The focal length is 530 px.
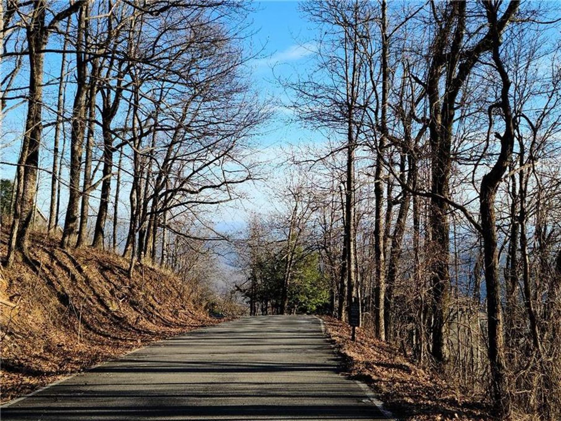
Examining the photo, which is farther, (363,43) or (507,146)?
(363,43)

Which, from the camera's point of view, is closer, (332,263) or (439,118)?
(439,118)

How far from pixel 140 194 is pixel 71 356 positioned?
16.4m

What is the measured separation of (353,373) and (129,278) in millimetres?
14449

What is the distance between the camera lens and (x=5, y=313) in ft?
38.3

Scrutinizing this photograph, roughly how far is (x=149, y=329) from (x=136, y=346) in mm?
4006

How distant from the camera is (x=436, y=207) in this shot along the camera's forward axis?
13.8 meters

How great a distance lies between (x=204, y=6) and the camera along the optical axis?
30.6 ft

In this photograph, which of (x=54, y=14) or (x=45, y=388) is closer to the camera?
(x=45, y=388)

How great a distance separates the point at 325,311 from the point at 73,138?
41.6 metres

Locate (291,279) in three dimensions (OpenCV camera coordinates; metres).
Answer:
(0.95, 6.09, 47.00)

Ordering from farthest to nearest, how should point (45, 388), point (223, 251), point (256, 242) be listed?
point (256, 242) > point (223, 251) > point (45, 388)

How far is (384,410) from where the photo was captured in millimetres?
7043

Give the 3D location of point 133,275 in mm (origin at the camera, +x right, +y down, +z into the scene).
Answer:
(-6353, 2800, 22969)

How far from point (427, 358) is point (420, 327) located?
950mm

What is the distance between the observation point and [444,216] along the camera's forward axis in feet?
45.0

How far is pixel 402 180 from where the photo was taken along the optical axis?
12.2m

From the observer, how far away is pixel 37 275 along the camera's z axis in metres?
14.2

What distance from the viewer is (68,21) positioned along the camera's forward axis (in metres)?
14.8

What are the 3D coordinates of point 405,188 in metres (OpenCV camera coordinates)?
(2.47, -0.43, 10.44)

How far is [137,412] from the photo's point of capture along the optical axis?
6.76 m

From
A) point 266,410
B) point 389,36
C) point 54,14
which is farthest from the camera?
point 389,36

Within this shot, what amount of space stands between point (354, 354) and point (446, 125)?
6378 millimetres
